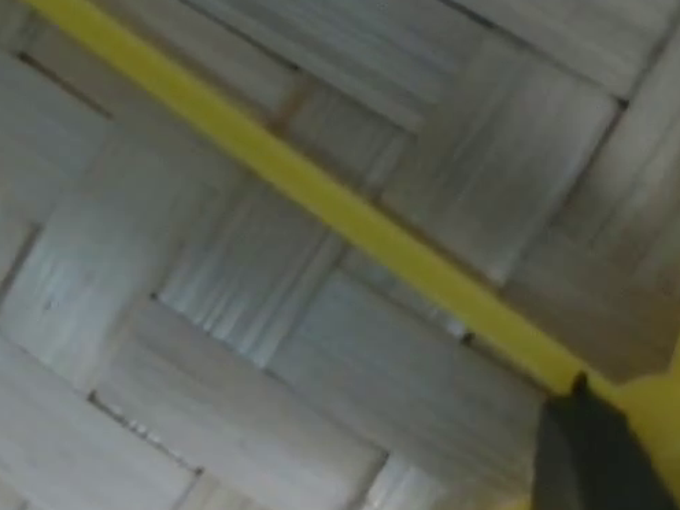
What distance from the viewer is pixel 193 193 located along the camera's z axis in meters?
0.15

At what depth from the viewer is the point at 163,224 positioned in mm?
150

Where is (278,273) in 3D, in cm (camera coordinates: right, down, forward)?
(-0.7, 0.2, 15.0)

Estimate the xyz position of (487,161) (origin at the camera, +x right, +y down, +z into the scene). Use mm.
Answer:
(17, -11, 149)

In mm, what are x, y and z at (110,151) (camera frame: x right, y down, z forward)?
(-28, -13, 150)

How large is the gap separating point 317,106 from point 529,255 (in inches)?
1.20

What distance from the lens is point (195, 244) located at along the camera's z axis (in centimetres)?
15.0

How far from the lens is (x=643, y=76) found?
14.9 cm

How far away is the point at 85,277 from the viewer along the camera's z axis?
152 millimetres

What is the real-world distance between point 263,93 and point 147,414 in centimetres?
4.3

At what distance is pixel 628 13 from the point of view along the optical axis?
0.15m

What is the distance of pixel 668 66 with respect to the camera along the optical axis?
149 mm

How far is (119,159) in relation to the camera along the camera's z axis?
0.492ft

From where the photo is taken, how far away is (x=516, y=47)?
0.484ft

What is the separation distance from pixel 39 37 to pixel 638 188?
0.07 m

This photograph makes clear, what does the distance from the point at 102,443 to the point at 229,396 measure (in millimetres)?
18

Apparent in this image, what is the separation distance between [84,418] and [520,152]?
63 millimetres
